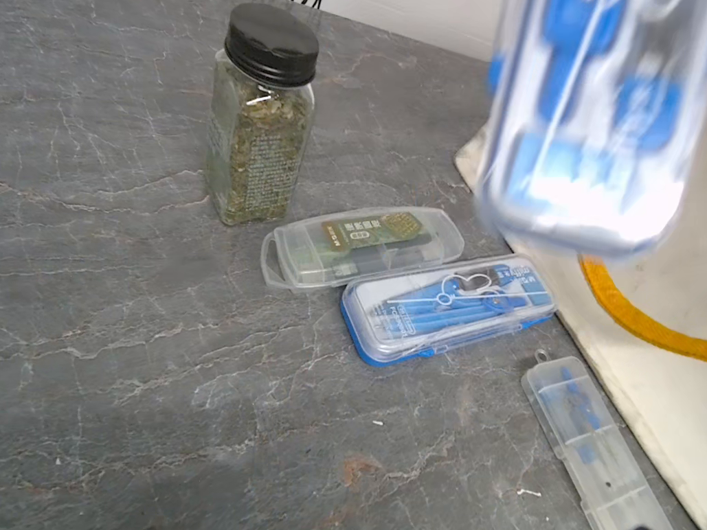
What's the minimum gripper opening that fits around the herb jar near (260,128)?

5 cm

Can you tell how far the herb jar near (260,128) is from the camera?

About 23 cm from the camera.

